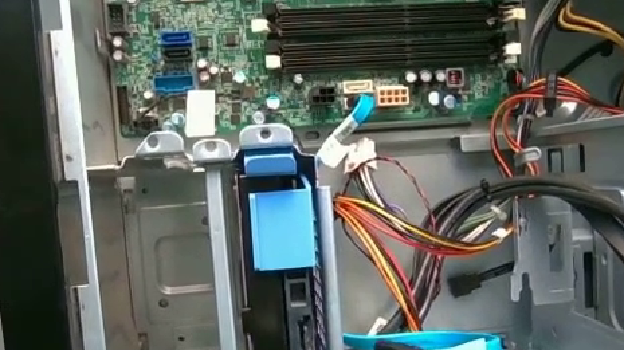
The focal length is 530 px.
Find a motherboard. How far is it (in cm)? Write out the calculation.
Location: (269, 2)
Opposite edges: (107, 9), (512, 1)
Apparent span = sqrt((512 - 107)^2 + (9 - 1)^2) = 405 px
Actual span: about 23.8 cm
Distance from the camera = focal length * actual span / apparent span = 530 * 23.8 / 405 = 31.1 cm
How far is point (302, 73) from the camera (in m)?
0.32
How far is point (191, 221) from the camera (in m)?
0.33
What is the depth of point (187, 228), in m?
0.33
